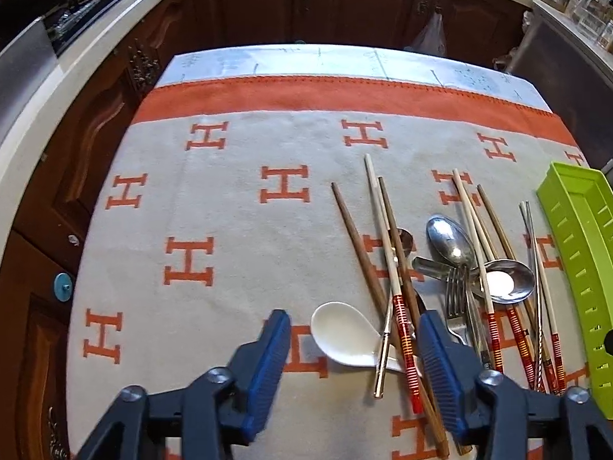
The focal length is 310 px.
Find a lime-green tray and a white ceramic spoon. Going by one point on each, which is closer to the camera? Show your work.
Lime-green tray: at (594, 241), depth ≈ 30.4 cm
White ceramic spoon: at (342, 333), depth ≈ 21.0 cm
Compare the depths: 21.0 < 30.4
Answer: white ceramic spoon
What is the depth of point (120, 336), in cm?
19.4
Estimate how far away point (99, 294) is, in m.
0.205
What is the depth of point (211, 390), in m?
0.068
